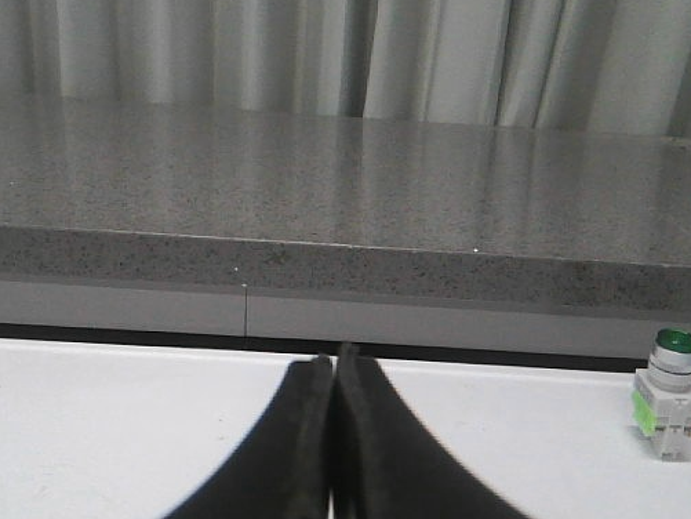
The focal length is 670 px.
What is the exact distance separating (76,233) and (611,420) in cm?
41.5

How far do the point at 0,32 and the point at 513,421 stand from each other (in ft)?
3.284

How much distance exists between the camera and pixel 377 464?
8.3cm

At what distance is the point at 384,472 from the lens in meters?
0.081

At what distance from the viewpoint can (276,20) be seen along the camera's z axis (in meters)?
1.072

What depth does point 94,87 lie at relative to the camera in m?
1.095

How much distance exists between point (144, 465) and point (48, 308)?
196 millimetres

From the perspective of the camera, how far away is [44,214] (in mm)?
536

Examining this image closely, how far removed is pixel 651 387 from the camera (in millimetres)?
447

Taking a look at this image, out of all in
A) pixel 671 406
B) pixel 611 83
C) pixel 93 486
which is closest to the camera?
pixel 93 486

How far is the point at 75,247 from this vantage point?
51.2 centimetres

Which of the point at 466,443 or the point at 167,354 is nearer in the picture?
the point at 466,443

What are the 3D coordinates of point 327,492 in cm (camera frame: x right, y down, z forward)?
(-0.3, 3.2, 9.4)

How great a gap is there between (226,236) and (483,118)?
699mm

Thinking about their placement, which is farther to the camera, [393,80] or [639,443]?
[393,80]

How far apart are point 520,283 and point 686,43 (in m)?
0.790

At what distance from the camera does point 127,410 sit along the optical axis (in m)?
0.461

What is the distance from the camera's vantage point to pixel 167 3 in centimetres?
103.6

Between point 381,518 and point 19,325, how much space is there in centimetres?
55.2

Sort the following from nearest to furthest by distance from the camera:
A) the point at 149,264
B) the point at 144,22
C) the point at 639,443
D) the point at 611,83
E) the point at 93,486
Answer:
1. the point at 93,486
2. the point at 639,443
3. the point at 149,264
4. the point at 144,22
5. the point at 611,83

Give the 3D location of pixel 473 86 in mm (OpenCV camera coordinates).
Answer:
(205, -277, 1085)

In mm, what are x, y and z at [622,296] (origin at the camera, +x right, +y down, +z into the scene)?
(213, 28, 529)

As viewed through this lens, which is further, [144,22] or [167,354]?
[144,22]
